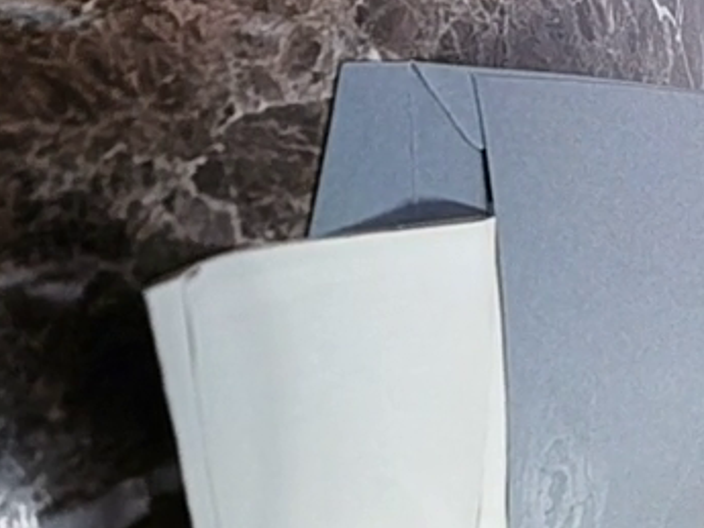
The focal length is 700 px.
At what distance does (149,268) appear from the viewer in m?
0.07

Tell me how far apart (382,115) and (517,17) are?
0.204ft

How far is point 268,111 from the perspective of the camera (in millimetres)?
87

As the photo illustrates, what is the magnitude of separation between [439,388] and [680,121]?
0.09m

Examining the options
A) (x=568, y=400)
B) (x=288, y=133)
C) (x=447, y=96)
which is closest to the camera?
(x=288, y=133)

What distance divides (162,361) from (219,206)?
0.02m

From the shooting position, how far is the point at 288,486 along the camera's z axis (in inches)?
3.60

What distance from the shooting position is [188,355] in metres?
0.08

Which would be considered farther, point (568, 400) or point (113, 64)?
point (568, 400)

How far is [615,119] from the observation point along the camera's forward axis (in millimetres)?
138

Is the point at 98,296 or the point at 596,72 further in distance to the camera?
the point at 596,72

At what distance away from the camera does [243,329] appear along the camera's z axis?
0.274ft

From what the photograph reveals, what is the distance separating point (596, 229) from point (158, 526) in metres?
0.10

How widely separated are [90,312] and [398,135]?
2.29 inches

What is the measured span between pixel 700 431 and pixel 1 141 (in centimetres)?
17.6

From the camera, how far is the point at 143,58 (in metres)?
0.07

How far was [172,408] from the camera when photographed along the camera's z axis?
0.07m

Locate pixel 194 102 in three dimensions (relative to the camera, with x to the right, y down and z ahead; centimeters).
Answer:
(-1.8, -1.9, 7.8)

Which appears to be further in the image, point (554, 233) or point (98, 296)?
point (554, 233)

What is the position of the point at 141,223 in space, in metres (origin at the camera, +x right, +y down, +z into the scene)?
(-0.022, -0.005, 0.073)

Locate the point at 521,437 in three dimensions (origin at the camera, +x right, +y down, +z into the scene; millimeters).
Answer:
(35, 34, 137)

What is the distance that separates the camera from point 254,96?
85 mm

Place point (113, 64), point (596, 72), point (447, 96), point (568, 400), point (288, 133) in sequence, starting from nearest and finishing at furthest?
point (113, 64)
point (288, 133)
point (447, 96)
point (568, 400)
point (596, 72)
